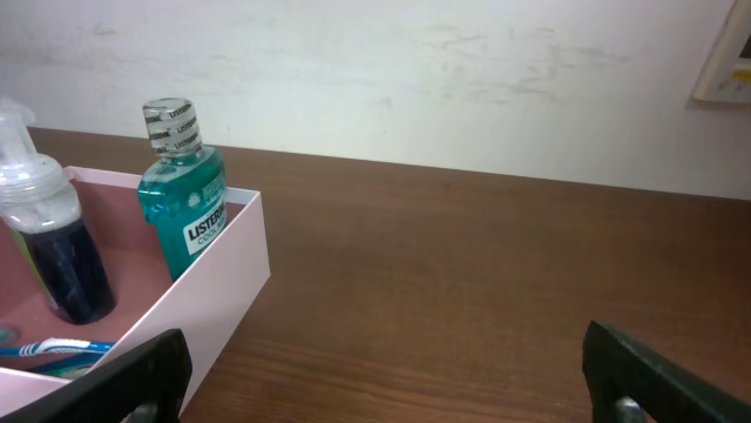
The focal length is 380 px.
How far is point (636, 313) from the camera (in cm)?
35.1
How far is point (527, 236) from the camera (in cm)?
45.3
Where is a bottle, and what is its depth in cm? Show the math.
Pixel: (181, 188)
Opposite edges: (138, 190), (224, 187)
Size in the image = √((224 - 138)² + (190 - 187)²) = 86 px
True size ≈ 5.8 cm
Distance from the camera = focal length × true size / size in the image = 380 × 5.8 / 86 = 25.6 cm
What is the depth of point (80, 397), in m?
0.063
